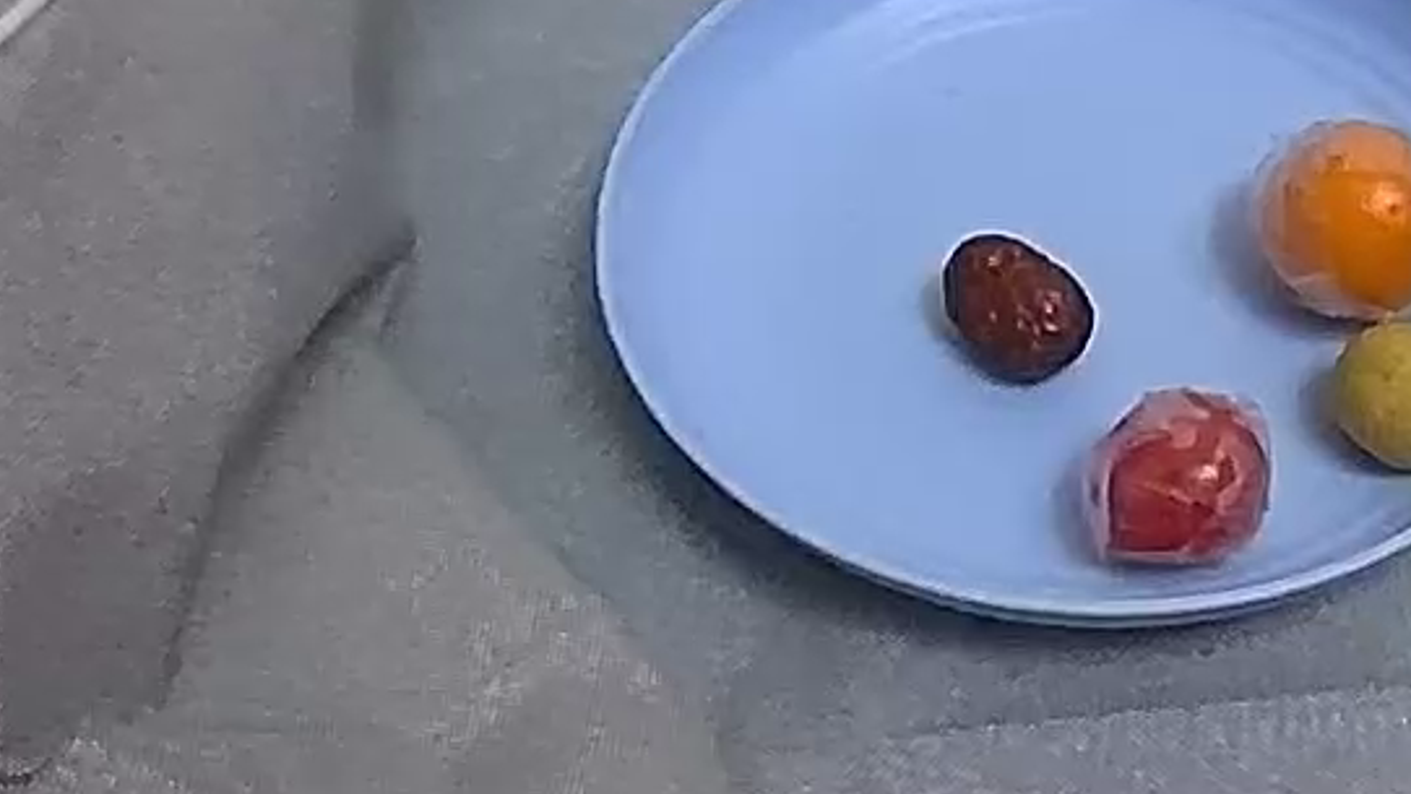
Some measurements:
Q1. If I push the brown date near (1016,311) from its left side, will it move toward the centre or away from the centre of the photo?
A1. away from the centre

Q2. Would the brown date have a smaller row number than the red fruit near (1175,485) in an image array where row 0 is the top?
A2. yes

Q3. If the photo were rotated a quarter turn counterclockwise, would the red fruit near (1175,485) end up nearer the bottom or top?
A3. top

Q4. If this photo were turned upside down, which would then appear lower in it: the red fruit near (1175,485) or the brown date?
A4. the brown date

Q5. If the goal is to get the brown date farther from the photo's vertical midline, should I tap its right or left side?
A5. left

